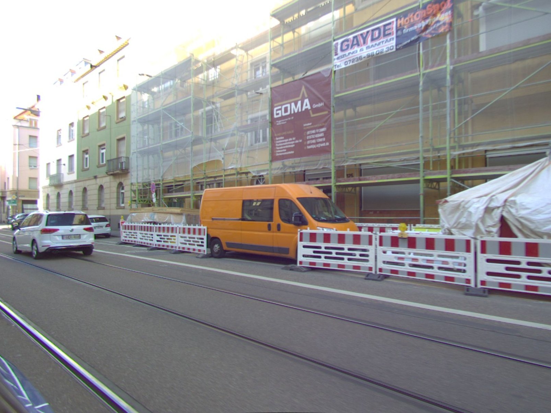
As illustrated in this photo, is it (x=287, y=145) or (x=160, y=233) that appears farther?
(x=160, y=233)

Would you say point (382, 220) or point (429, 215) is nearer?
point (429, 215)

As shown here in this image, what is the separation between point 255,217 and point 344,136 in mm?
4371

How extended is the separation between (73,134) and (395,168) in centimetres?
3531

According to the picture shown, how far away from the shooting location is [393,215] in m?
12.3

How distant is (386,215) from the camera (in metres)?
12.5

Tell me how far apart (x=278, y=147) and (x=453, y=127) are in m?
6.34

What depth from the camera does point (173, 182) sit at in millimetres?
20767

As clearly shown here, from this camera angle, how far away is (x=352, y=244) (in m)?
8.33

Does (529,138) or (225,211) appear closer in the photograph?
(529,138)

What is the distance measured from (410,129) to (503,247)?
21.8 feet

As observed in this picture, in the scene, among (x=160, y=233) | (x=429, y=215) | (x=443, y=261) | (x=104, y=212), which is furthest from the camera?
(x=104, y=212)

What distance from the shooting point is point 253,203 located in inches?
443

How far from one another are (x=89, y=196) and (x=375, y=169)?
94.0 feet

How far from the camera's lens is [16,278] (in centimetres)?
839

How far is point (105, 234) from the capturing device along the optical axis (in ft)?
49.1

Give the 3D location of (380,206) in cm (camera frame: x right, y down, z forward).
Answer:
(394, 1, 1277)

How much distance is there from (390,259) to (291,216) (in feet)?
10.2

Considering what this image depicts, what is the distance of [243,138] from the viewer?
1750cm

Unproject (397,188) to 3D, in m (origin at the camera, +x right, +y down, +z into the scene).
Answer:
(4.44, -0.62, 12.32)

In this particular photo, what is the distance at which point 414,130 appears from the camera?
38.6 feet

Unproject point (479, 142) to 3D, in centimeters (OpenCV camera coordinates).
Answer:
(589, -180, 972)

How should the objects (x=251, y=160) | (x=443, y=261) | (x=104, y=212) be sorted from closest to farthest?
(x=443, y=261) → (x=251, y=160) → (x=104, y=212)
